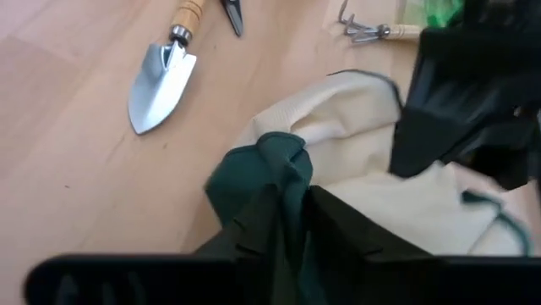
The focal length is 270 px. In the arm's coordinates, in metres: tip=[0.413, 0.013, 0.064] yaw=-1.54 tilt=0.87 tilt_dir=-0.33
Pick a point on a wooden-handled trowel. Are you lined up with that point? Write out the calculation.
Wooden-handled trowel: pixel (156, 91)
Going straight down, the gripper lands at: (240, 229)
Gap right in the image: about -0.065 m
Gap up in the image: about 0.082 m
Image right, in the arm's axes = (cos(yaw), sin(yaw)) = (cos(-1.54), sin(-1.54)) = (0.031, -1.000)
Image up, in the arm's axes = (-sin(yaw), cos(yaw)) = (1.000, 0.031)
Move = gap right * image right + gap up * image up = -0.065 * (0.031, -1.000) + 0.082 * (1.000, 0.031) = (0.080, 0.068) m
Goal = tip + move = (0.413, 0.013) + (0.080, 0.068) = (0.493, 0.081) m
Length of the move = sqrt(0.080^2 + 0.068^2) = 0.105 m
Lined up (within 0.02 m)? 0.105 >= 0.02, so no
